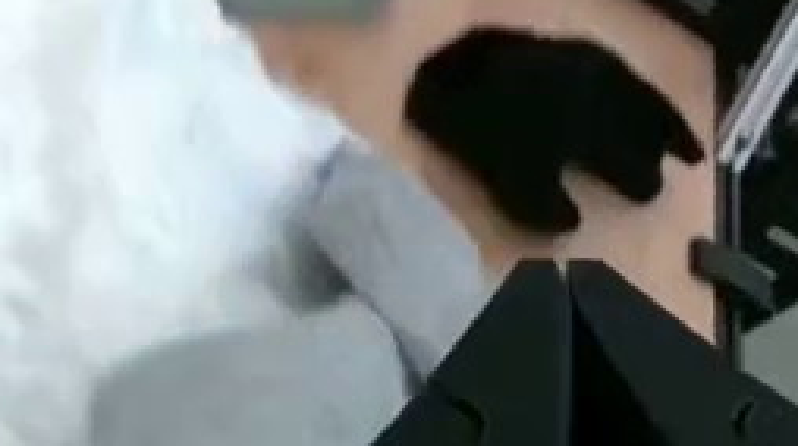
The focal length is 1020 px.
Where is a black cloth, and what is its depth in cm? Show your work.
Location: (532, 105)
Opposite edges: (487, 187), (611, 58)
Apparent size = √((611 − 487)² + (187 − 58)²) = 179 px
Real size ≈ 9.7 cm
Distance from the camera = focal length × real size / apparent size = 1020 × 9.7 / 179 = 55.3 cm
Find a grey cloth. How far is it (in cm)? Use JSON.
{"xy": [240, 416], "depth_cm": 25.7}
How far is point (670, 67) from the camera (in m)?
0.690
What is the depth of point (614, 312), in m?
0.090
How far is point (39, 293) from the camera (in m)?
0.295
